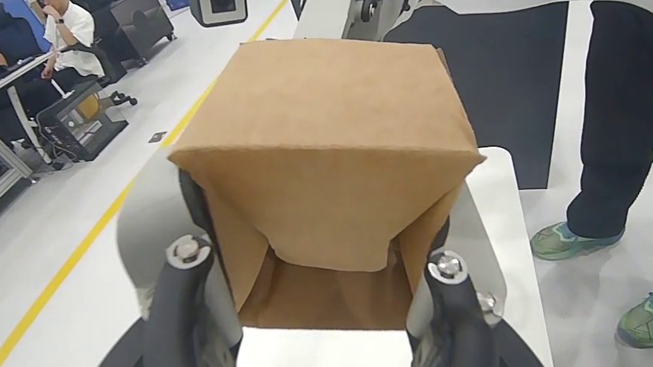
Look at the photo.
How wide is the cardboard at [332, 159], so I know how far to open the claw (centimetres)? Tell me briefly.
To fit around the cardboard at [332, 159], the fingers should spread 7.3 cm.
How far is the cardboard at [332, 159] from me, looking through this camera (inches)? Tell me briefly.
Along the camera's viewing axis, the cardboard at [332, 159] is 3.7 in out.
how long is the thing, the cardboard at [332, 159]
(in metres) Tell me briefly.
The real-world length of the cardboard at [332, 159] comes to approximately 0.107 m.
